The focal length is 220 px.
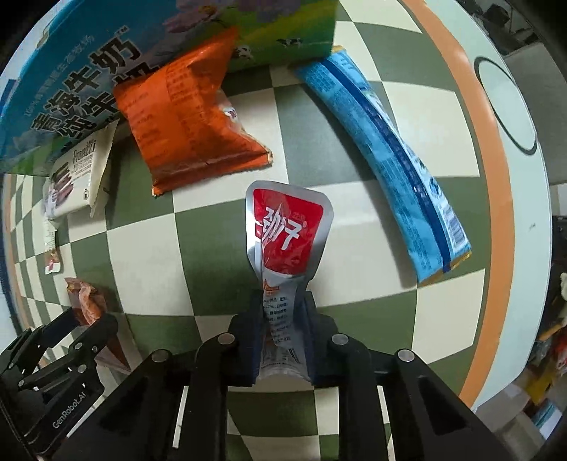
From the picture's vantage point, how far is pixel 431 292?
0.409ft

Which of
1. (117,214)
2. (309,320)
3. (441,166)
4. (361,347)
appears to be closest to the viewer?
(361,347)

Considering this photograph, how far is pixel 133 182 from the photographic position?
13.2cm

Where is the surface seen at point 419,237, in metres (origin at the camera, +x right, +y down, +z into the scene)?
(0.082, -0.002, 0.113)

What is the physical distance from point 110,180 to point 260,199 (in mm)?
138

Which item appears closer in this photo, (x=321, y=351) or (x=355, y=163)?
(x=321, y=351)

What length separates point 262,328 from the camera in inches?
3.60

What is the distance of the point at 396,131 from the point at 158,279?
183 millimetres

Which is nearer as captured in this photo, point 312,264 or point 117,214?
point 312,264

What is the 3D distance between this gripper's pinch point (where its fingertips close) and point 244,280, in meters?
0.03

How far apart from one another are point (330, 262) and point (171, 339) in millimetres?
132

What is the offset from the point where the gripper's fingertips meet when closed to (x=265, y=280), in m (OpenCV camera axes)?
(-0.009, -0.017, -0.026)

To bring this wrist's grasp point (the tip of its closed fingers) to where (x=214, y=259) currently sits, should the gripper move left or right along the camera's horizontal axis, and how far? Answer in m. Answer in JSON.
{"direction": "left", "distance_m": 0.043}

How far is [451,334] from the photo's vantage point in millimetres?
126

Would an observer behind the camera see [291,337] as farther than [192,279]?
No

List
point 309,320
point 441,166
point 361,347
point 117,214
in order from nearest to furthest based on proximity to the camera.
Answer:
point 361,347 < point 309,320 < point 441,166 < point 117,214

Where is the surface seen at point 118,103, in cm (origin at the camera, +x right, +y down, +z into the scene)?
(-11.3, -9.5, 9.5)

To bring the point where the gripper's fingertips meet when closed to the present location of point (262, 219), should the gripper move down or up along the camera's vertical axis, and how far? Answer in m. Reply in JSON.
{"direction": "up", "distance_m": 0.046}

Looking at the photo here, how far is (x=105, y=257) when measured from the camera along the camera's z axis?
14.0 centimetres

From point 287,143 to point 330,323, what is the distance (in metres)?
0.10

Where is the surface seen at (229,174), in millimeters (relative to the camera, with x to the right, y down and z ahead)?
(-32, -40, 127)

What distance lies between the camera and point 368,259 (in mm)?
126

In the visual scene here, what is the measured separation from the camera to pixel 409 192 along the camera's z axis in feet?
0.36

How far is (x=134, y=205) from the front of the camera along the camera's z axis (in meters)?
0.13

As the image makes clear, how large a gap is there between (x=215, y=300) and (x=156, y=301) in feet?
0.17

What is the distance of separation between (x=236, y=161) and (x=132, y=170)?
0.09 metres

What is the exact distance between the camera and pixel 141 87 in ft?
0.30
